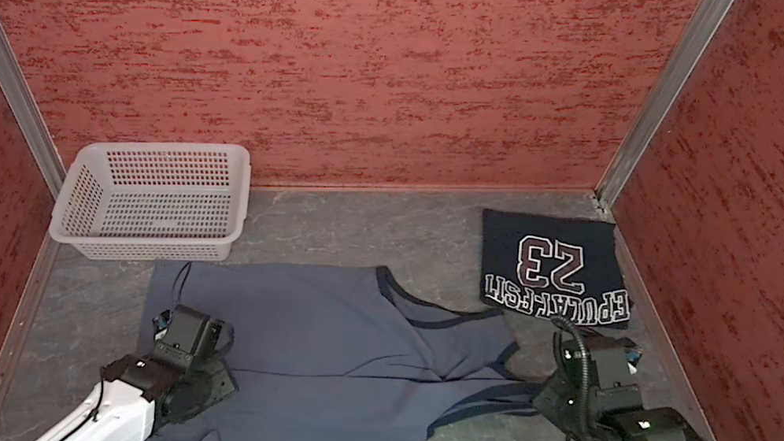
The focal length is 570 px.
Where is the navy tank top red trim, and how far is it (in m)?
(569, 270), 1.083 m
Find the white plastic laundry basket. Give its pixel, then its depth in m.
(169, 203), 1.205 m
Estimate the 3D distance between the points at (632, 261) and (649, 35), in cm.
45.4
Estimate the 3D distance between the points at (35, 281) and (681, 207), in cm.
124.3
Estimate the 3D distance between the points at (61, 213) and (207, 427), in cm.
49.4
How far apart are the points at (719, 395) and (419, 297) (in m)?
0.509
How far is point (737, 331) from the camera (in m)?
0.902
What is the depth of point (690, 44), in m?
0.988
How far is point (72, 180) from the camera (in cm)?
110.9
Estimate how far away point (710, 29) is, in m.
0.966
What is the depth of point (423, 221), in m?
1.194
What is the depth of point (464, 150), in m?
1.188
